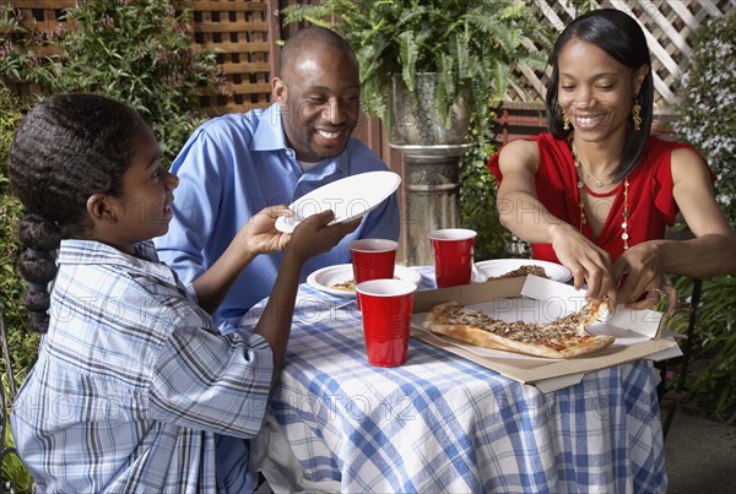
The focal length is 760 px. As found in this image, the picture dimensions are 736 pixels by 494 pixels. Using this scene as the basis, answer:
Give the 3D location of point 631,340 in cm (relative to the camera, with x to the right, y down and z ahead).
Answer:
(51, 18, 147)

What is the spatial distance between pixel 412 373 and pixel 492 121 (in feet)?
14.6

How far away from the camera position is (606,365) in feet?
4.41

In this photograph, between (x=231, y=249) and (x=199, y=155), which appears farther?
(x=199, y=155)

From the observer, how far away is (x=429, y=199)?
14.5 feet

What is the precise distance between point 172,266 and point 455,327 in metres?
0.92

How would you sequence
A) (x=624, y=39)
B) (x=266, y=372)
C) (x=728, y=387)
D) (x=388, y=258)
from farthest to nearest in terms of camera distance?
(x=728, y=387) → (x=624, y=39) → (x=388, y=258) → (x=266, y=372)

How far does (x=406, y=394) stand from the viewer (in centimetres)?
126

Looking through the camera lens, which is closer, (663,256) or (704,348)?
(663,256)

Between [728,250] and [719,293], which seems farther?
[719,293]

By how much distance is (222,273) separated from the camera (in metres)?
1.85

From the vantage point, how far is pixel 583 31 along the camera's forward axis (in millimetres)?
2094

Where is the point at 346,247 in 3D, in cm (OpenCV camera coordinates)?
(-7, 0, 232)

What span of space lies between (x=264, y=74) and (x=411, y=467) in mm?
4034

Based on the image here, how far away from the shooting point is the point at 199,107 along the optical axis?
4402mm

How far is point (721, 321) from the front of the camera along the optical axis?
12.1 ft

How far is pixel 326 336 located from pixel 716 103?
339 cm

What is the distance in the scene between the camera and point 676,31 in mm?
4852

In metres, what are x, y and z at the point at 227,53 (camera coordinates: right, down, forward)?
(-0.86, -1.19, 4.64)

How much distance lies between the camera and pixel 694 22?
4.65m

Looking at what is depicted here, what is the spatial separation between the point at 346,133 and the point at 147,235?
964mm

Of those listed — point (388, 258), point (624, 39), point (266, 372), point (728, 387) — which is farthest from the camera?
point (728, 387)

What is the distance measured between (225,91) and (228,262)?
290 cm
